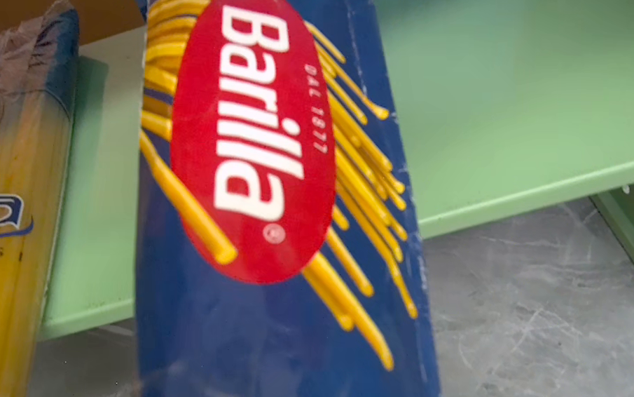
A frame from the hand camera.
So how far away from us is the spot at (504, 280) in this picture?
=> The spot at (504, 280) sits about 295 millimeters away.
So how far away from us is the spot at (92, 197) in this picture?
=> The spot at (92, 197) sits about 220 millimeters away.
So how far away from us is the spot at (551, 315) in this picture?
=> The spot at (551, 315) sits about 275 millimeters away.
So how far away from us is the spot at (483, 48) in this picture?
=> The spot at (483, 48) sits about 232 millimeters away.
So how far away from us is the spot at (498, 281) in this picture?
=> The spot at (498, 281) sits about 294 millimeters away.
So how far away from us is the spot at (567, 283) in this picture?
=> The spot at (567, 283) sits about 286 millimeters away.
